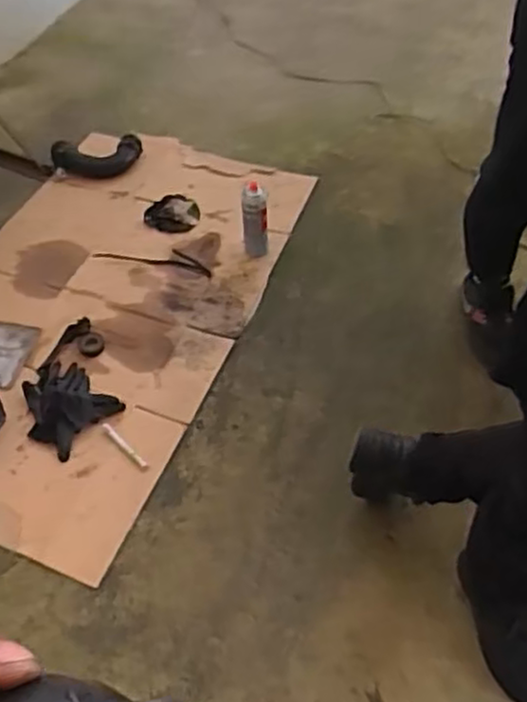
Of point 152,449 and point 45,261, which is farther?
point 45,261

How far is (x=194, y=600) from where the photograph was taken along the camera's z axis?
1.30 m

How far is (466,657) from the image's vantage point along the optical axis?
52.55 inches

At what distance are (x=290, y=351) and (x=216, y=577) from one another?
0.64 meters

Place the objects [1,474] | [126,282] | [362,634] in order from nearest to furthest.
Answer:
[362,634] → [1,474] → [126,282]

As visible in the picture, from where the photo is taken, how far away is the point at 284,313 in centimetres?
187.3

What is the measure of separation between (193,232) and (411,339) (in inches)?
26.73

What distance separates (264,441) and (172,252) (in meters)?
0.65

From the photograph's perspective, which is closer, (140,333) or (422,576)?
(422,576)

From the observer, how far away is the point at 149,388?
1681 millimetres

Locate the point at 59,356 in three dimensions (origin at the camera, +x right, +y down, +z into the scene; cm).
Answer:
(-49.2, 1.3, 171.3)

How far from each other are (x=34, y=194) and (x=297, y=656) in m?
1.48

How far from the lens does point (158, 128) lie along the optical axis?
94.03 inches

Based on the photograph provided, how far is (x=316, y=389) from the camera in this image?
1.71 metres

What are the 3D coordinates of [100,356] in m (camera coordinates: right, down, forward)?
(-0.393, 0.013, 1.725)

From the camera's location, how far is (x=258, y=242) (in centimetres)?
199.1

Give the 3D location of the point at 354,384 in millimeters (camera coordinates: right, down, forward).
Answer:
(213, 78, 1720)

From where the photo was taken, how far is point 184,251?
6.402 ft

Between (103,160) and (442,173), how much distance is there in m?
1.03

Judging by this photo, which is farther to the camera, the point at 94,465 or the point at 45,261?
the point at 45,261

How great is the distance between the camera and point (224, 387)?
168.1cm

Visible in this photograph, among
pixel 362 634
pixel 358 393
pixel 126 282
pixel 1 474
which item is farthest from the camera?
pixel 126 282

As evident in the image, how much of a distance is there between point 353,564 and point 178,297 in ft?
2.60
